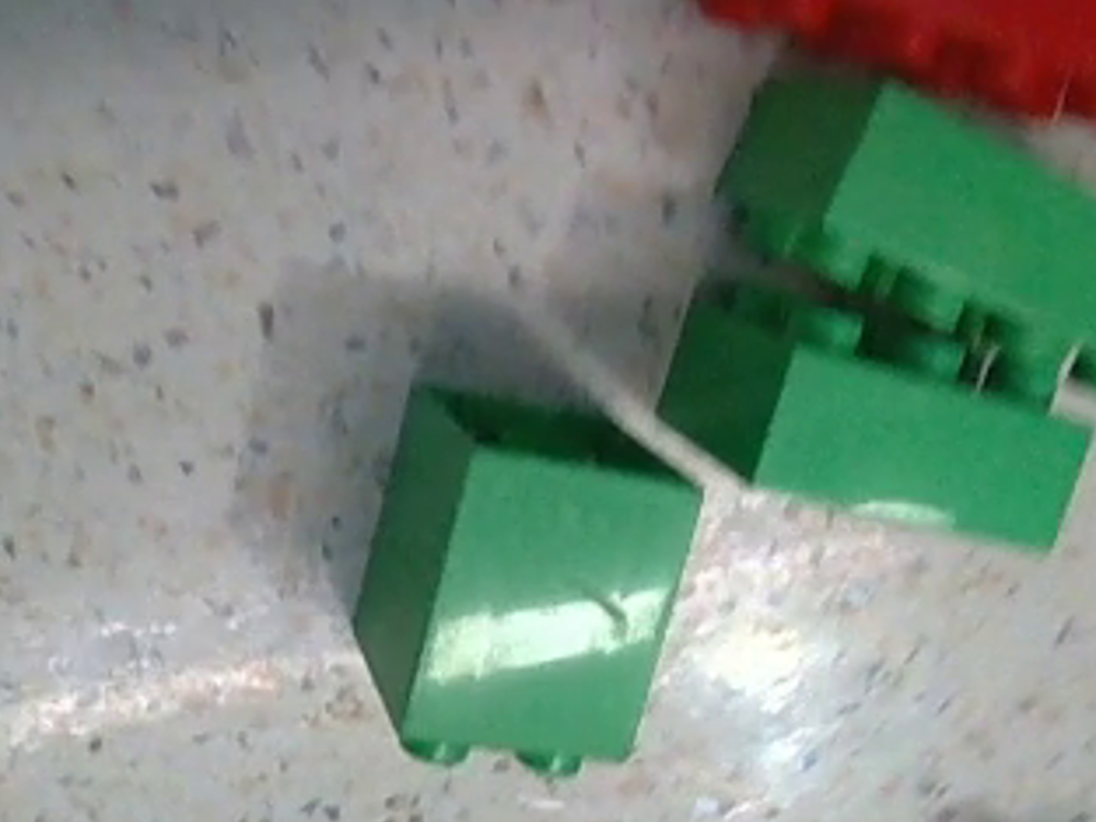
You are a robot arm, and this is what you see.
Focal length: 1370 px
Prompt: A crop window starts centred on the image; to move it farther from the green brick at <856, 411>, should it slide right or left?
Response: left

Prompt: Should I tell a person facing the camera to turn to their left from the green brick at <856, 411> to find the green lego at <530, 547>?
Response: no

